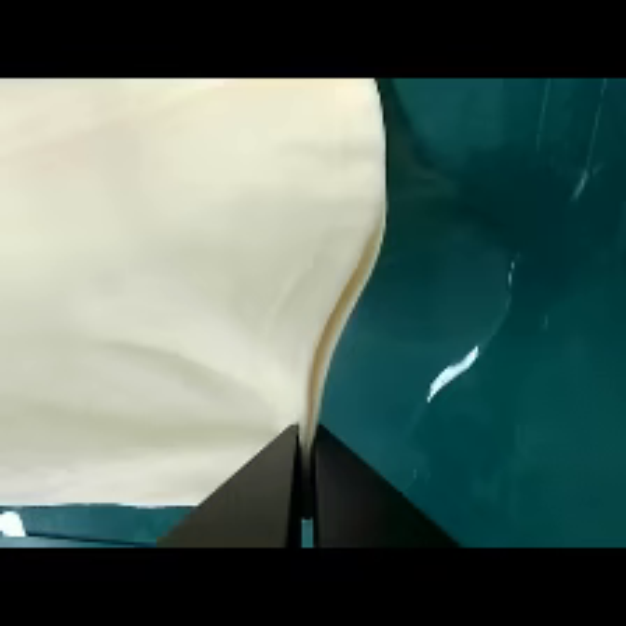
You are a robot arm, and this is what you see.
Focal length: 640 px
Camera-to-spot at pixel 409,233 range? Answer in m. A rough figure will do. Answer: ~0.24 m
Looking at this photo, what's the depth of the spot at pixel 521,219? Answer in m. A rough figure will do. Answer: ~0.23 m
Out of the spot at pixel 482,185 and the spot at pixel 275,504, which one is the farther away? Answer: The spot at pixel 482,185
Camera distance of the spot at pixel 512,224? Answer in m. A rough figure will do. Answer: ~0.23 m
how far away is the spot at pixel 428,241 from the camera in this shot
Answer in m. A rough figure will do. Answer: ~0.24 m
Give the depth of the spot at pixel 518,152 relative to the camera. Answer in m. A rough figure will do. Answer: ~0.22 m
